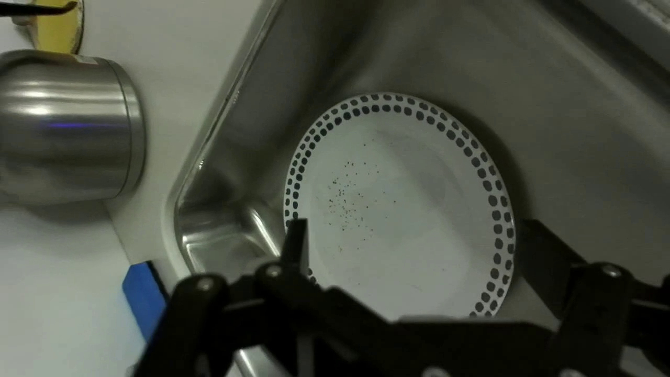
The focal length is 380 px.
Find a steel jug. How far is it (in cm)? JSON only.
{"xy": [68, 128], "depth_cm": 37.3}
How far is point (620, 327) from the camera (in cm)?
8.5
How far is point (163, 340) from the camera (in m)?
0.09
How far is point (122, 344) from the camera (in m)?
0.42
